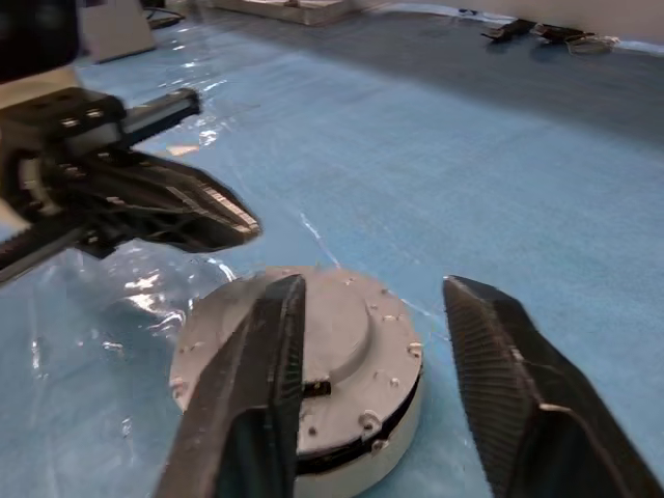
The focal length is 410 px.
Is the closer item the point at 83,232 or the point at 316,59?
the point at 83,232

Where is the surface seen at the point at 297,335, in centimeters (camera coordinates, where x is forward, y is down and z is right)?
(7.9, 1.6, -0.6)

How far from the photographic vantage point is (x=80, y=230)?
15.1 centimetres

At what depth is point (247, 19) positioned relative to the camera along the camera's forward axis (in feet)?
2.948

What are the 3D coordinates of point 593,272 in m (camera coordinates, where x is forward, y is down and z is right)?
(0.220, 0.012, 0.144)

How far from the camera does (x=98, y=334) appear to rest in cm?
23.6

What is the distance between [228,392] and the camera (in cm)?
6.3

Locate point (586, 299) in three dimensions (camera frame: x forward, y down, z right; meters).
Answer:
(0.207, 0.025, 0.132)

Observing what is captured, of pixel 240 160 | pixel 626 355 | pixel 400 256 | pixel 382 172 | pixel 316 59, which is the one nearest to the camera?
pixel 626 355

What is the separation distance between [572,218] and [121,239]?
0.830 ft

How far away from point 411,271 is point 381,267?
0.71 inches

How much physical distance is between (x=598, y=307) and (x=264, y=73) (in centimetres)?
51.7

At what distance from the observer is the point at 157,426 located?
18.7cm

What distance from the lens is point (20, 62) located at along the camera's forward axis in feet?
0.428

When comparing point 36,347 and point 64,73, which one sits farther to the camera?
point 36,347

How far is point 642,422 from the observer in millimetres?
159

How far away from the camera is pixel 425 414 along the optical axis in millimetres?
172

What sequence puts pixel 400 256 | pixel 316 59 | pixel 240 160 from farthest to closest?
pixel 316 59 → pixel 240 160 → pixel 400 256

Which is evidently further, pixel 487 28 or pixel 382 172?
pixel 487 28

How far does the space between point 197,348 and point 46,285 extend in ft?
0.673

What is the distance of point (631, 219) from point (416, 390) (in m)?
0.198

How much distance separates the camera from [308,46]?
66.1 cm

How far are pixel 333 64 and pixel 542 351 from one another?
0.567m
